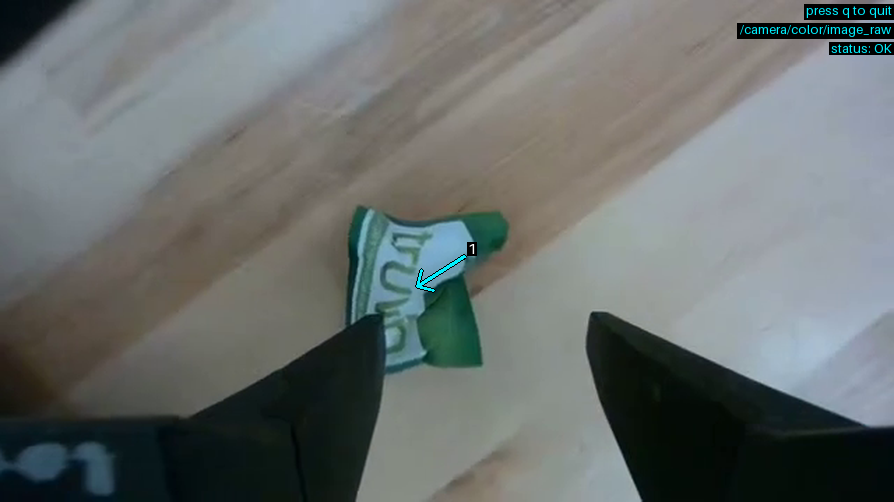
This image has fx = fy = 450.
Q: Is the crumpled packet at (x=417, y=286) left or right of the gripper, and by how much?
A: left: 1.9 centimeters
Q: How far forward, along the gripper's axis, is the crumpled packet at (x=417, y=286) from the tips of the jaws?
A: about 2.0 centimeters
